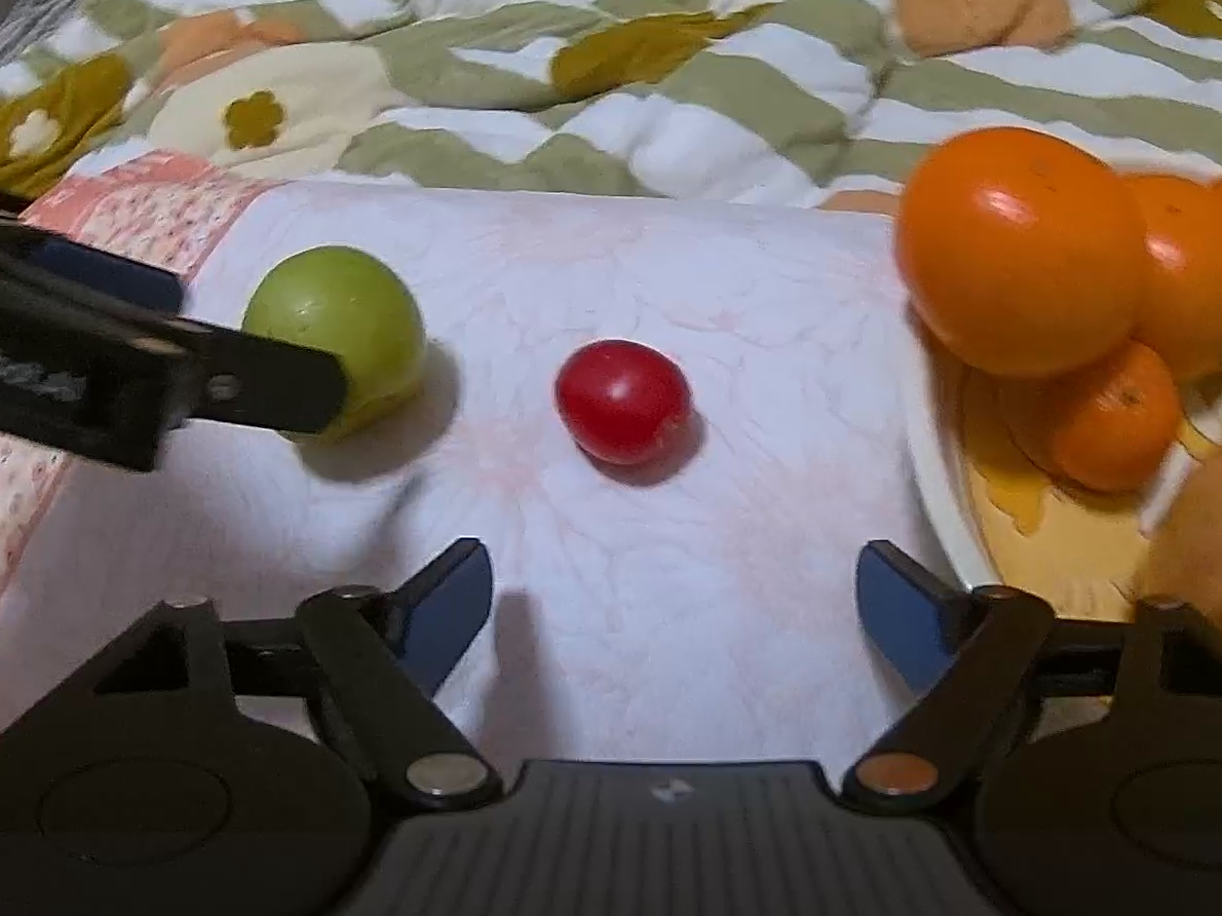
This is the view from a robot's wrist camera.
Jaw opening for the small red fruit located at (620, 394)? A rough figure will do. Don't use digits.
Three centimetres.

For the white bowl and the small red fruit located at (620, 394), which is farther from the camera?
The small red fruit.

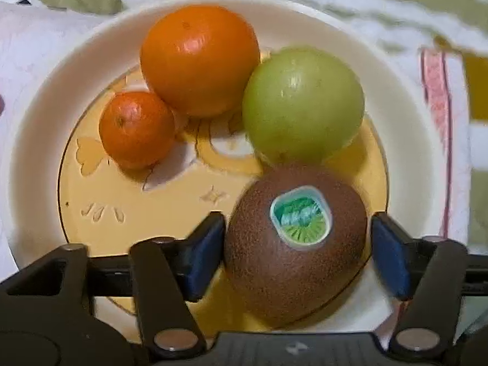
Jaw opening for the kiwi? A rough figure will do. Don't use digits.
Five centimetres.

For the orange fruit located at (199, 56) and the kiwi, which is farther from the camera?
The orange fruit.

